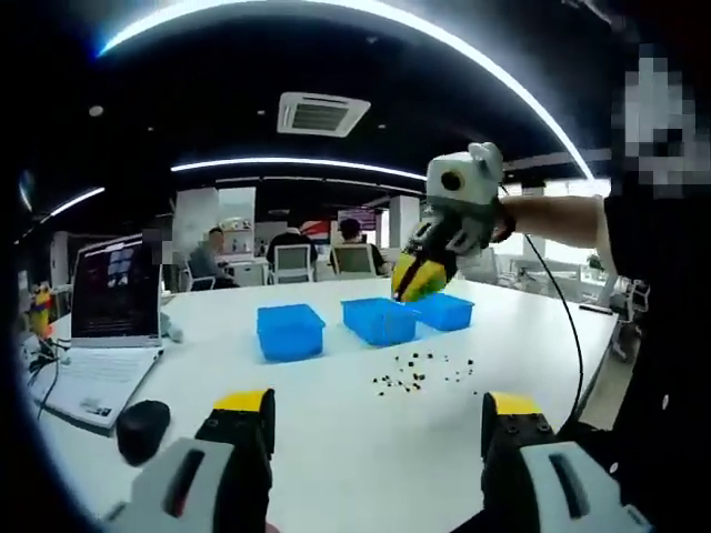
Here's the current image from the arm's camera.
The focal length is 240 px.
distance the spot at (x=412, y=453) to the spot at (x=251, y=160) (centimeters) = 416.4
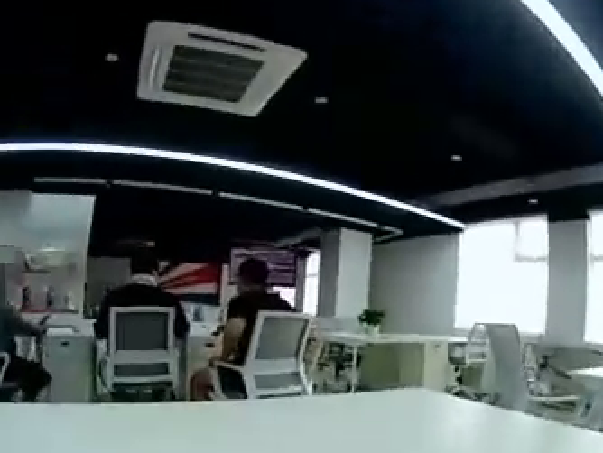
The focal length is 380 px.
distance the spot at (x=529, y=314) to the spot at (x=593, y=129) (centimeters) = 261.8
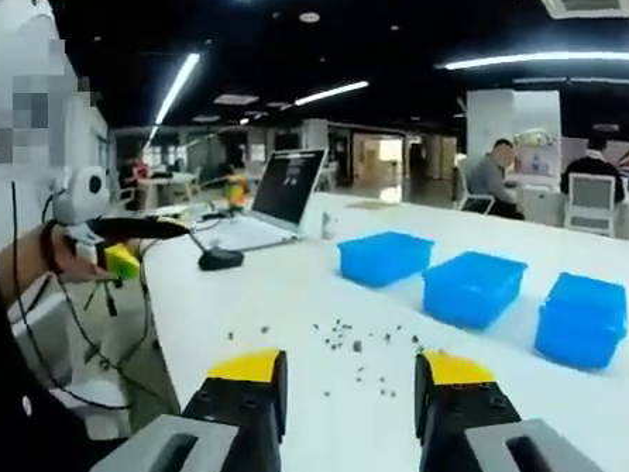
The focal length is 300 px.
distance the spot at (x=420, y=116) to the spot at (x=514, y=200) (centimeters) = 280.5
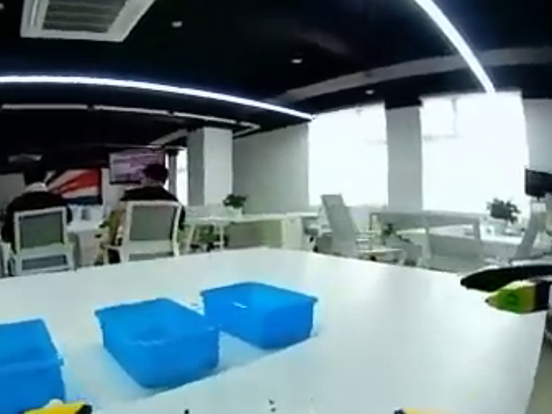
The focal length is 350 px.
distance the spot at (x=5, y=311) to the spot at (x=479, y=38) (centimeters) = 419.6
